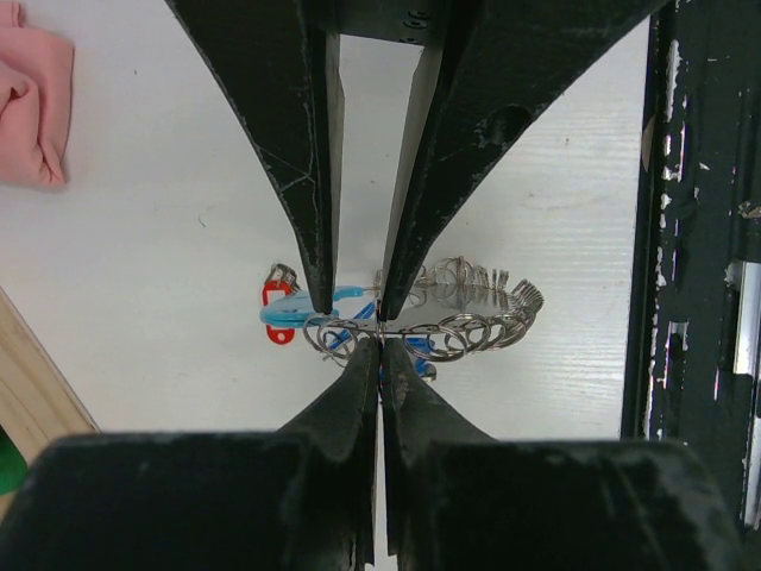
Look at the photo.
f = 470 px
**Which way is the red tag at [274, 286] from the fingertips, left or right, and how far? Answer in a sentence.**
The left/right gap between the gripper fingers and the red tag at [274, 286] measures 80 mm to the left.

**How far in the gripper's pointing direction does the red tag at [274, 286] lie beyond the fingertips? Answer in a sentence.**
Only counting the approach direction, the red tag at [274, 286] is forward of the fingertip plane by 137 mm.

